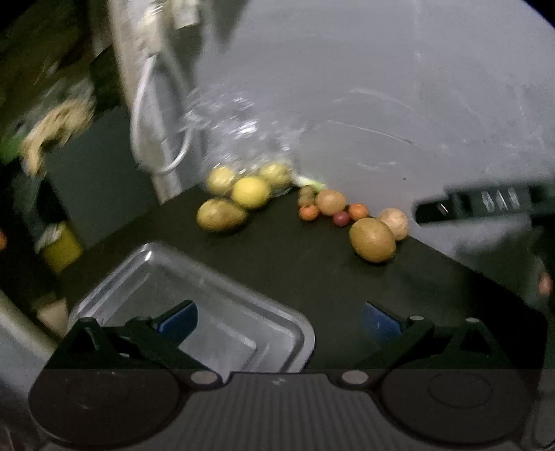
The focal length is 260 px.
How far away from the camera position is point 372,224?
342mm

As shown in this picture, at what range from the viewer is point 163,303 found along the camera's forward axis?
13.22 inches

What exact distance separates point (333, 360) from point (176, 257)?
0.877 ft

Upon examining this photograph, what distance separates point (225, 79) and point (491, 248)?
0.58 m

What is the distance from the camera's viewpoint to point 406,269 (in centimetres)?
35.1

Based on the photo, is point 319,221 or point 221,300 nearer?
point 221,300

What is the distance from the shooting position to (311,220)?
427 millimetres

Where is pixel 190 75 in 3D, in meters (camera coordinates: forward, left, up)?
(0.533, 0.231, 0.425)

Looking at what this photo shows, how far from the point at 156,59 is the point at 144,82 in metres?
0.06

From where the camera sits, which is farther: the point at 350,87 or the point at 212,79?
the point at 212,79

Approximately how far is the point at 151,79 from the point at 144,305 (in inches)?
18.42

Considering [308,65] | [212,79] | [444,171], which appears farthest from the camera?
[212,79]

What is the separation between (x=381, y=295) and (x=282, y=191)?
259mm

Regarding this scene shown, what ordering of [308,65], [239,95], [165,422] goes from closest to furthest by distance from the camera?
[165,422]
[308,65]
[239,95]

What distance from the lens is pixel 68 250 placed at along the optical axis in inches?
45.58

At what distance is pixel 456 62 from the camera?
18.6cm

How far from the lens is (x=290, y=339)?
0.29m

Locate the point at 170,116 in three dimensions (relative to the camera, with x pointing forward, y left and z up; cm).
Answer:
(60.4, 30.3, 34.1)

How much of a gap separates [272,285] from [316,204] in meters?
0.17

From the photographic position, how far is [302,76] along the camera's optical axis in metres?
0.35

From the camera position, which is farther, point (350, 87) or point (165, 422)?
point (350, 87)

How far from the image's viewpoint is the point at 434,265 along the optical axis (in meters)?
0.35

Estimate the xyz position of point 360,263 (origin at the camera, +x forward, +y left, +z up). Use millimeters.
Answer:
(365, -117, -33)
